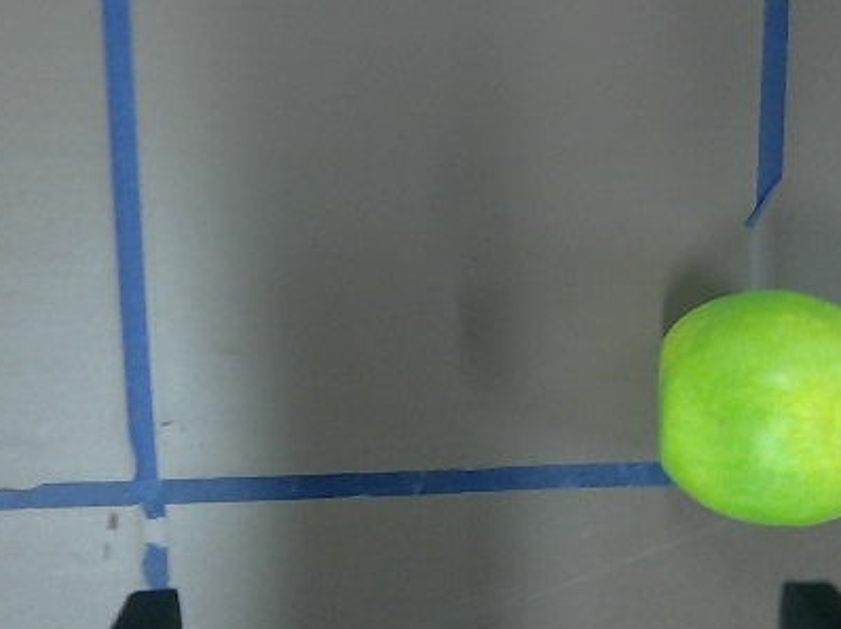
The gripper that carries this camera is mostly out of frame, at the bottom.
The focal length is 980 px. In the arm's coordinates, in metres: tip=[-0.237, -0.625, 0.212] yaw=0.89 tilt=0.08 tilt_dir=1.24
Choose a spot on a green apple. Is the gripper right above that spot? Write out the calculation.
Green apple: pixel (770, 372)
Spot straight below the gripper: (392, 357)
Error right in the image: about 0.120 m
Error up in the image: about 0.003 m
Image right, in the arm's axes = (cos(yaw), sin(yaw)) = (cos(0.89), sin(0.89)) = (0.629, 0.777)
Image up, in the arm's axes = (-sin(yaw), cos(yaw)) = (-0.777, 0.629)
Move = error right * image right + error up * image up = 0.120 * (0.629, 0.777) + 0.003 * (-0.777, 0.629) = (0.073, 0.095) m
Target = tip + move = (-0.237, -0.625) + (0.073, 0.095) = (-0.164, -0.530) m
Length of the move = sqrt(0.073^2 + 0.095^2) = 0.120 m
Lined up (within 0.02 m)? 0.120 >= 0.02, so no
